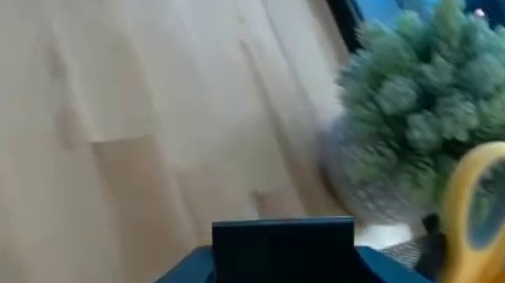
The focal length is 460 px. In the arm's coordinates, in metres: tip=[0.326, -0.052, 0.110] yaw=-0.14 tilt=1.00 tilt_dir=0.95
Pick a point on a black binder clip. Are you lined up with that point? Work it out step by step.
Black binder clip: at (283, 260)
Going straight down, the gripper lands at: (288, 264)
Gap right in the picture ≈ -0.007 m
Gap up in the picture ≈ -0.002 m
Picture right, in the arm's axes = (cos(yaw), sin(yaw)) = (cos(-0.14), sin(-0.14)) = (0.990, -0.140)
Picture up, in the arm's axes = (-sin(yaw), cos(yaw)) = (0.140, 0.990)
Move = gap right * picture right + gap up * picture up = -0.007 * (0.990, -0.140) + (-0.002) * (0.140, 0.990) = (-0.007, -0.001) m
Target = tip + move = (0.326, -0.052) + (-0.007, -0.001) = (0.319, -0.053) m
Distance to move = sqrt((-0.007)^2 + (-0.001)^2) = 0.007 m
Lined up (within 0.02 m)? 0.007 < 0.02, so yes
